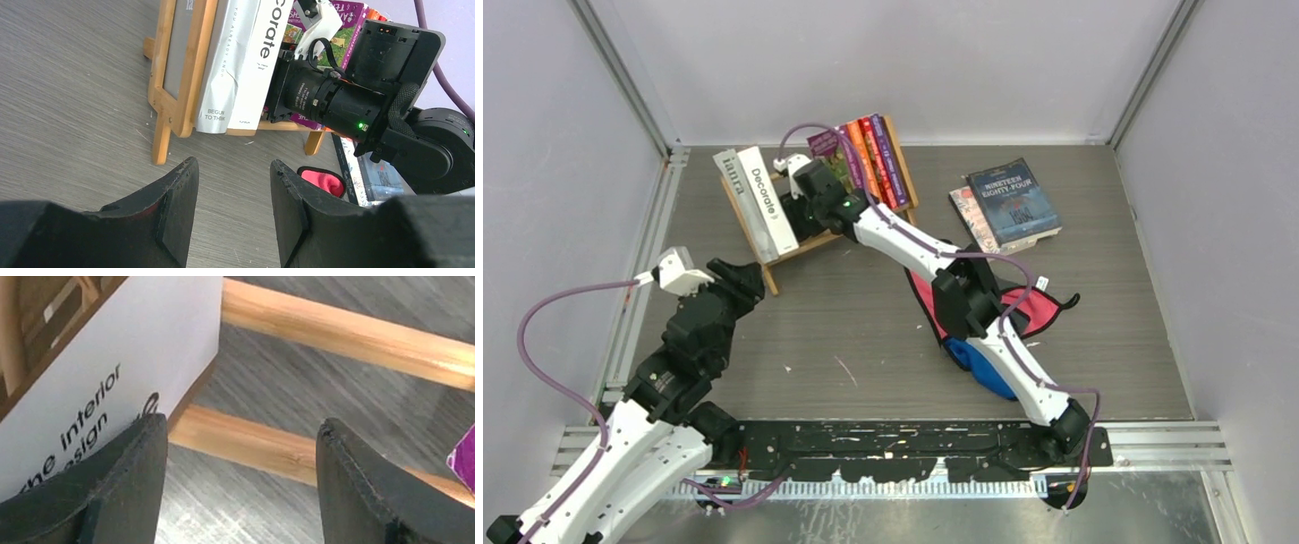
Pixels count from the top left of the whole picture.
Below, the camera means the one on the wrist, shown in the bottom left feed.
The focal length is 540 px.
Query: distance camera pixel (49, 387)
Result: About 0.110 meters.
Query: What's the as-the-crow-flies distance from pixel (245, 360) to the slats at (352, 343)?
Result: About 0.051 meters.
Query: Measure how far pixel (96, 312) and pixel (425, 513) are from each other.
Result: About 0.078 meters.
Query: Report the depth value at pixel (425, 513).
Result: About 0.081 meters.
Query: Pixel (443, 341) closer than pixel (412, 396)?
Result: Yes.
